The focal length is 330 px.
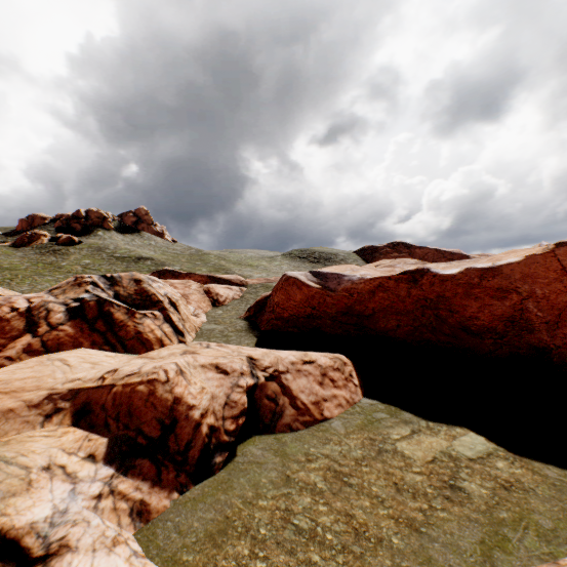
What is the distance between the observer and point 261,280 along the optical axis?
48.5 m

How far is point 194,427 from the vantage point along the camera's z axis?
42.2 ft

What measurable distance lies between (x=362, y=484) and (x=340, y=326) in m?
16.7

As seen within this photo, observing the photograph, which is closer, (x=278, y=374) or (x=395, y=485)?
(x=395, y=485)

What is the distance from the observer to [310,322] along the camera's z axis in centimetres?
2940

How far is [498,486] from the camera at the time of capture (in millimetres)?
13083

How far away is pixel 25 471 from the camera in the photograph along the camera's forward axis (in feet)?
30.4

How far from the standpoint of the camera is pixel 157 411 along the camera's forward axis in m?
12.7

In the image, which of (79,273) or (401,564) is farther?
(79,273)

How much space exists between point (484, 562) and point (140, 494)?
11.1m

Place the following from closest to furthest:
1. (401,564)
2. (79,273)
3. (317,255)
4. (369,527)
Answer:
(401,564) → (369,527) → (79,273) → (317,255)

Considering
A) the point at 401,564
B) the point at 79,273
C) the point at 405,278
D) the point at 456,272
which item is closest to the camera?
the point at 401,564

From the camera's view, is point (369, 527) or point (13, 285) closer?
point (369, 527)

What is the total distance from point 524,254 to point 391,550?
2118 centimetres

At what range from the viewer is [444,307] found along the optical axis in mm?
24559

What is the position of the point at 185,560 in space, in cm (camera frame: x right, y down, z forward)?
(-287, 806, 932)

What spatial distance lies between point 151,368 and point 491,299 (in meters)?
21.9

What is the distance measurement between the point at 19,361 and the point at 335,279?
22070 millimetres

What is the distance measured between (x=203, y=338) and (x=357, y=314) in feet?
43.6

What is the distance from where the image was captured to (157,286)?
90.8 feet

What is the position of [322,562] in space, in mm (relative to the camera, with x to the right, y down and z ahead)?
(1159, 8382, 9715)

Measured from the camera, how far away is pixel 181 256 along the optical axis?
65.5 m

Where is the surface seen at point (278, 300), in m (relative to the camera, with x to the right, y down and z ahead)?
(-0.49, 1.61, 29.38)
